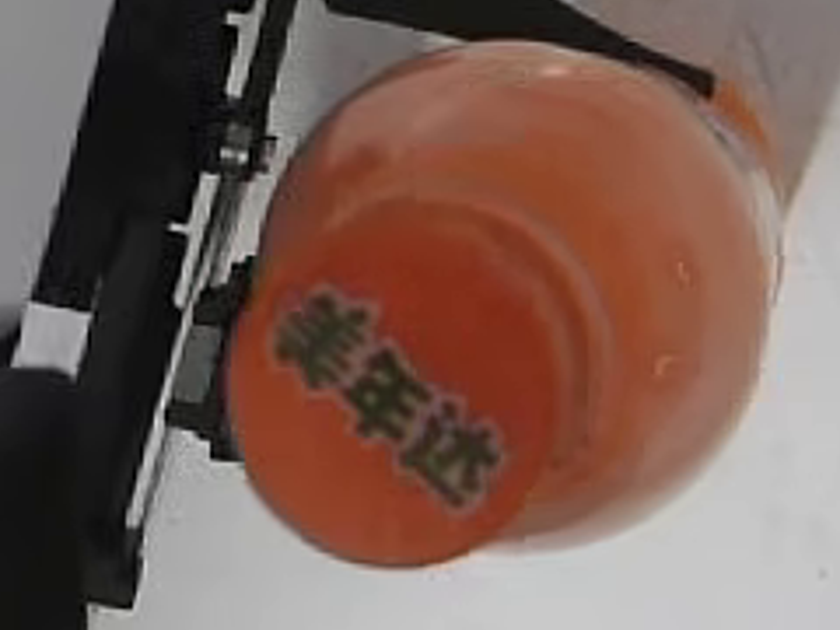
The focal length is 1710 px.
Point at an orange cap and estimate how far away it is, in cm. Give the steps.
Location: (404, 355)
Edges: (406, 201), (406, 565)
Apparent size = 565 - 201 = 364 px
Actual size: about 3.1 cm
Depth = focal length * actual size / apparent size = 1710 * 3.1 / 364 = 14.6 cm
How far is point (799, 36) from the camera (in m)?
0.37
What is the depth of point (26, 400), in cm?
10.9
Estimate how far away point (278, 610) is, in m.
0.39
